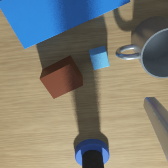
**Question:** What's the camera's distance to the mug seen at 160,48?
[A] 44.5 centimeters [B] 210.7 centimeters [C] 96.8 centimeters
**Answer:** [A] 44.5 centimeters

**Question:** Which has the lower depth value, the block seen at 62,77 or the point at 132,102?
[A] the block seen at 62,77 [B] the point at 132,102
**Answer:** [A] the block seen at 62,77

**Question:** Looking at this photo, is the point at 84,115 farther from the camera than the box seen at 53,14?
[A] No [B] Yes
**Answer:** [B] Yes

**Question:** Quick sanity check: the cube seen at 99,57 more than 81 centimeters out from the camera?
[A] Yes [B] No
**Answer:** [B] No

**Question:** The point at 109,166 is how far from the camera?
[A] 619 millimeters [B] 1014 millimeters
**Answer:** [A] 619 millimeters

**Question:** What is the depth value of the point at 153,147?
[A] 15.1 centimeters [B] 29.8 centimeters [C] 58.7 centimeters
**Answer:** [C] 58.7 centimeters

